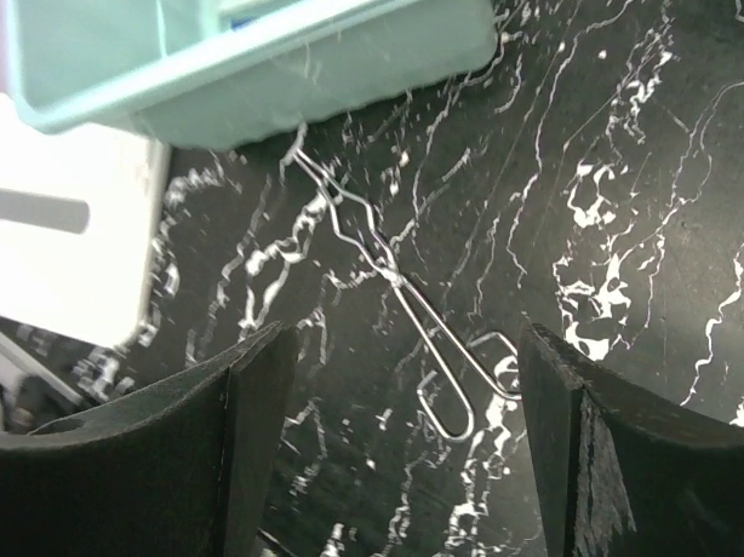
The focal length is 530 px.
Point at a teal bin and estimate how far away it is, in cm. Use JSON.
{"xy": [118, 41], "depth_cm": 36.9}
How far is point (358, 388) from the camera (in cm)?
38.0
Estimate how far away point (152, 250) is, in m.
0.457
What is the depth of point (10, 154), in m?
0.513
